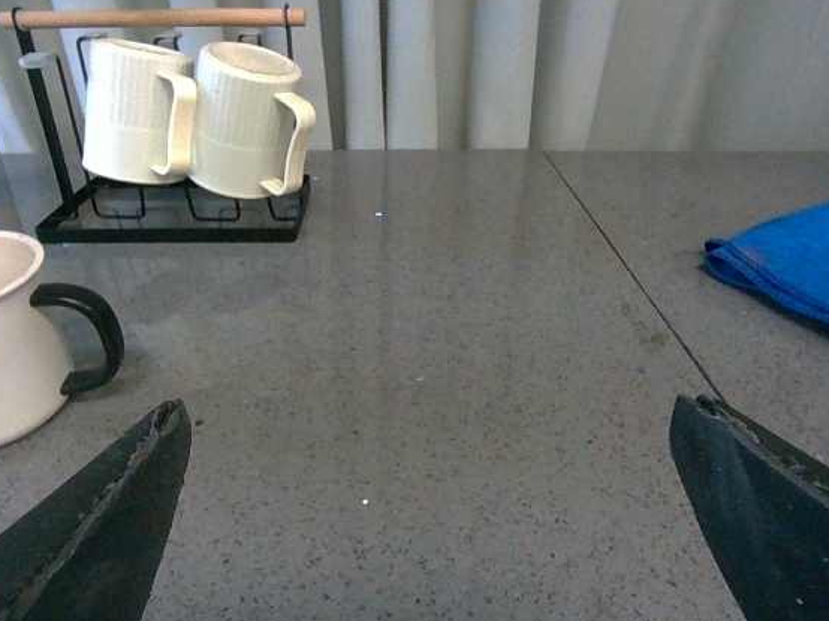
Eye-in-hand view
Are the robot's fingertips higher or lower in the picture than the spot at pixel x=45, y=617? In the picture, the robot's fingertips appear higher than the spot at pixel x=45, y=617.
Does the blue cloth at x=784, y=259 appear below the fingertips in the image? No.
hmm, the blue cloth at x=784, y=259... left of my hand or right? With the gripper as reference, the blue cloth at x=784, y=259 sits to the right.
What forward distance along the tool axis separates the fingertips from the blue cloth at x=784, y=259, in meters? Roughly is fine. Along the gripper's pointing direction, the blue cloth at x=784, y=259 lies ahead of the fingertips by 0.30 metres.
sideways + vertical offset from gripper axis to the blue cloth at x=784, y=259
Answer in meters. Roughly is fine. Aligning the claw with the blue cloth at x=784, y=259 in the end effector's frame takes 0.29 metres right and 0.13 metres down.
